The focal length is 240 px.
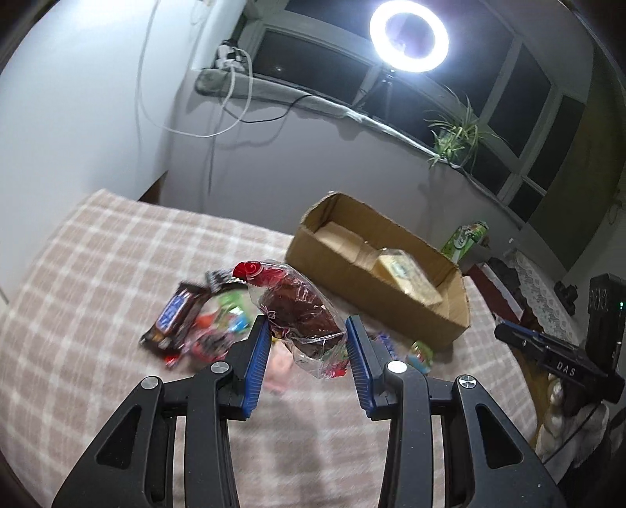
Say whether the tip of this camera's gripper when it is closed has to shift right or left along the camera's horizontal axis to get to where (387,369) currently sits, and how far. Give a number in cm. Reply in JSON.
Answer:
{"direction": "right", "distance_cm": 2.7}

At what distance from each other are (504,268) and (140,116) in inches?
58.32

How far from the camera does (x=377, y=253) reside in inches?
15.97

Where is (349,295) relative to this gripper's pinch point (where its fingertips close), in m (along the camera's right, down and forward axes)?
(0.049, 0.008, 0.156)

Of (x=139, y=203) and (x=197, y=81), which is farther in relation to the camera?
(x=197, y=81)

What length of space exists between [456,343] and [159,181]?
33.88 inches

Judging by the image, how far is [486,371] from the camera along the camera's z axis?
0.282 m

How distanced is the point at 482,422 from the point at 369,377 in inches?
1.73

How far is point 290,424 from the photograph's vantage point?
0.163 meters

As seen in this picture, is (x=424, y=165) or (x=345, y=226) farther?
(x=424, y=165)

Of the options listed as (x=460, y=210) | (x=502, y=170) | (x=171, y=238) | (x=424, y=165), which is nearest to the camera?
(x=171, y=238)

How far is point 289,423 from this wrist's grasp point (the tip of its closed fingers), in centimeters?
10.6

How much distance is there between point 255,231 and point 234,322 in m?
0.164

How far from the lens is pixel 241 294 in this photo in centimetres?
24.6

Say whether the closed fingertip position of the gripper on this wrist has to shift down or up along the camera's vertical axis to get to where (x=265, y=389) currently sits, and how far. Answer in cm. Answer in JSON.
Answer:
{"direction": "down", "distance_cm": 7.5}

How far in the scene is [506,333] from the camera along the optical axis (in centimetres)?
17.5

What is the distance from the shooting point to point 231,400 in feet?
0.211

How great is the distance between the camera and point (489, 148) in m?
1.317

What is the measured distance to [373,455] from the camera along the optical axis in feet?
0.516

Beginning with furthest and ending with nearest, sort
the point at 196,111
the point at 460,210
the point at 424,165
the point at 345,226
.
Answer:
the point at 460,210 → the point at 424,165 → the point at 196,111 → the point at 345,226

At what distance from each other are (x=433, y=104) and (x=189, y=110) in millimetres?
1418

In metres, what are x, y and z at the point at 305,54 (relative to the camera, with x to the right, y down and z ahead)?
(-0.017, -1.131, 0.964)

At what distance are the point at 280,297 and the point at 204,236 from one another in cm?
21.5

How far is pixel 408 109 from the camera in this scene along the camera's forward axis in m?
1.188

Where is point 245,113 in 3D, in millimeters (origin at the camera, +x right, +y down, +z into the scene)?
(-170, -392, 545)

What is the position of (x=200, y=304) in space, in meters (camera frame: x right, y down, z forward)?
(-0.099, 0.042, 0.204)

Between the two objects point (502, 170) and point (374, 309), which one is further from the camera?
point (502, 170)
